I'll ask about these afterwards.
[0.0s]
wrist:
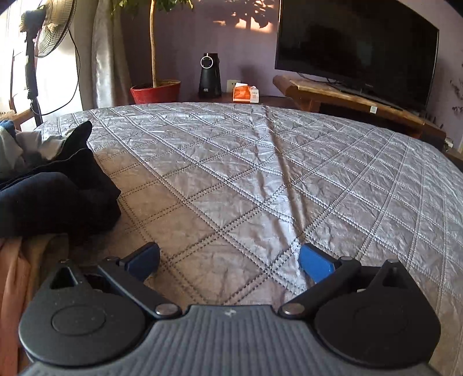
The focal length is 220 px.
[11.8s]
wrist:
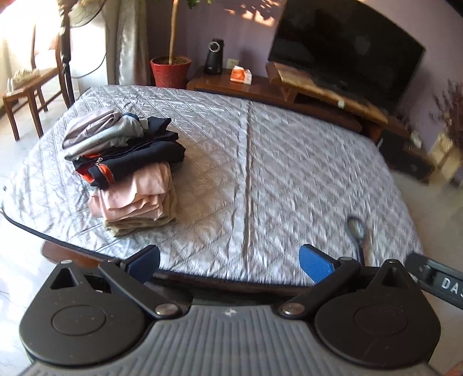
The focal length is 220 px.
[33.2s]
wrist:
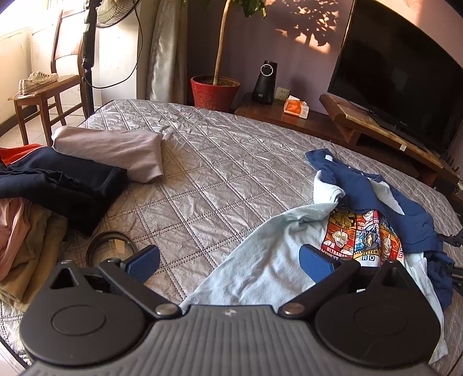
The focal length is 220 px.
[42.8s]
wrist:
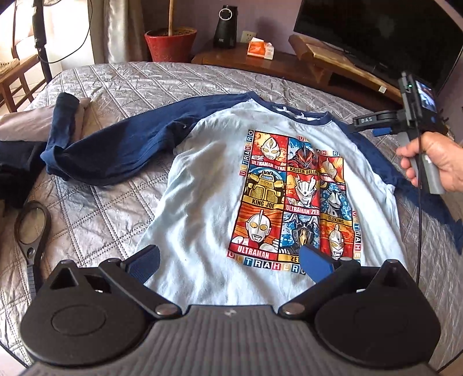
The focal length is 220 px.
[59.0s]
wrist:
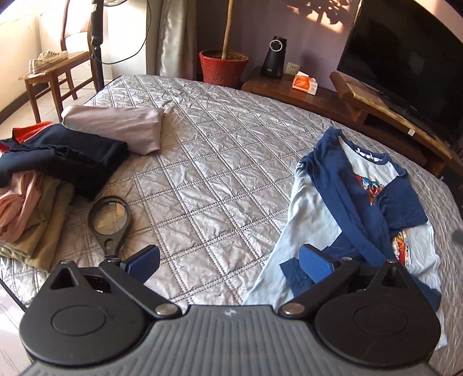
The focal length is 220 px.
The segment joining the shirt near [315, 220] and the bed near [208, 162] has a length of 0.188 metres.
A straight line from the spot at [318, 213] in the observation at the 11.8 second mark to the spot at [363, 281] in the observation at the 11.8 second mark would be 0.414 metres long.
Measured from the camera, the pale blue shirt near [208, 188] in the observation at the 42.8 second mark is 0.239 metres away.
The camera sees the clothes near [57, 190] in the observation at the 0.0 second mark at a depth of 0.124 metres.
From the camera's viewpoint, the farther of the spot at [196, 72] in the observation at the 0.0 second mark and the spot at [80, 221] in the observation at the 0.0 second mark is the spot at [196, 72] in the observation at the 0.0 second mark.
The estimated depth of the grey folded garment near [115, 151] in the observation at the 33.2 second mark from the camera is 0.291 metres.
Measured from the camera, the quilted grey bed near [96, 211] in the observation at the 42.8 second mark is 0.213 metres away.
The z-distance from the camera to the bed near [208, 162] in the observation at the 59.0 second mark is 0.342 metres.
